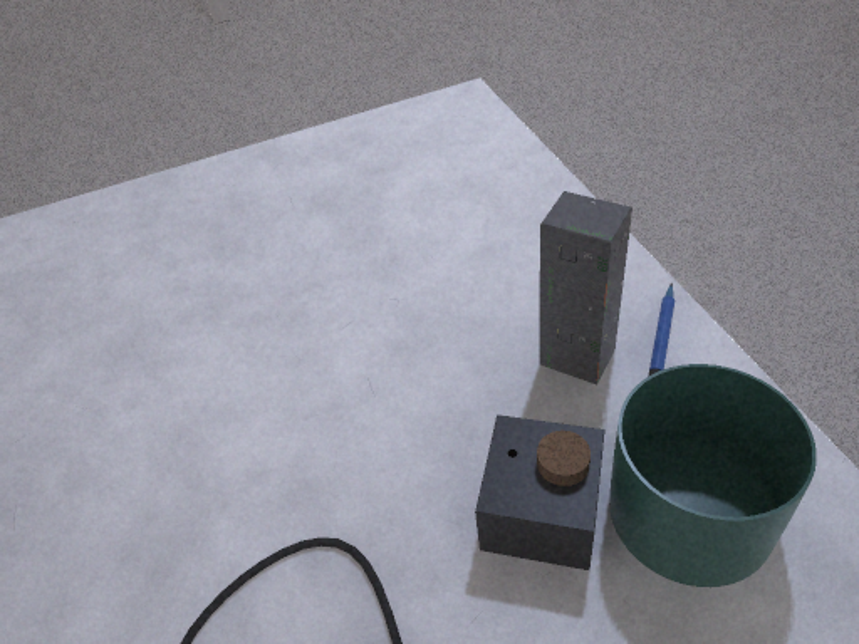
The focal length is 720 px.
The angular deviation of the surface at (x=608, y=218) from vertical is 90 deg.
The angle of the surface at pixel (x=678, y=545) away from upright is 1 deg.
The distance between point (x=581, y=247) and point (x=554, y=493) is 144 millimeters.
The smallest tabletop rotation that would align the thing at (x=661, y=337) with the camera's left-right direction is 71 deg.
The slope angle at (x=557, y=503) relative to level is 0 deg.
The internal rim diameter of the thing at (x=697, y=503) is 94 millimeters.
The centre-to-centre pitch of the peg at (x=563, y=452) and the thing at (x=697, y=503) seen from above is 77 millimeters.
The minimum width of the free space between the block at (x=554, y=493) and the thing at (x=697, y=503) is 6 millimeters.
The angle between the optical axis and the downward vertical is 44 deg.
